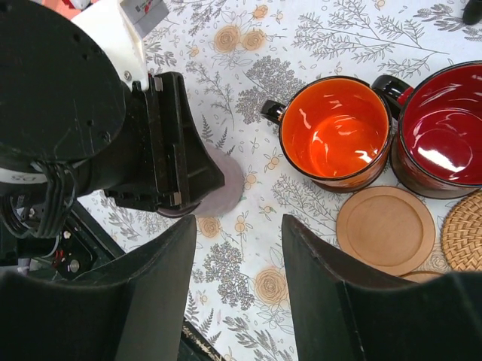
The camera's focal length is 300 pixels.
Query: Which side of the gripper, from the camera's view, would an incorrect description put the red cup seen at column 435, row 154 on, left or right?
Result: Left.
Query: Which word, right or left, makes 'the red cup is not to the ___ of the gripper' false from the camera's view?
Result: Right.
